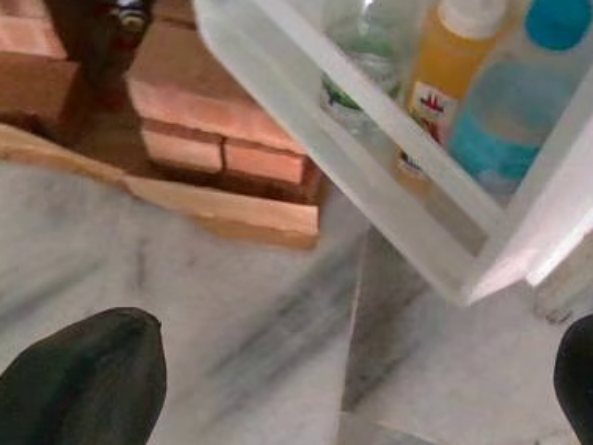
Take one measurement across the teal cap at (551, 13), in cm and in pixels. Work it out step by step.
Physical size ≈ 3.1 cm
Opposite edges: (531, 3), (585, 30)
Apparent size = √((585 - 531)² + (30 - 3)²) = 60 px
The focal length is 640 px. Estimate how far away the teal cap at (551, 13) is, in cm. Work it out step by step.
Distance from the camera = focal length × physical size / apparent size = 640 × 3.1 / 60 = 33.1 cm
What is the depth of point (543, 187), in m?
0.303
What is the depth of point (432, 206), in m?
0.450
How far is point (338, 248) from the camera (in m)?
0.805
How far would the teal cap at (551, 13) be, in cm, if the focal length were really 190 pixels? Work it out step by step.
Distance from the camera = focal length × physical size / apparent size = 190 × 3.1 / 60 = 9.8 cm
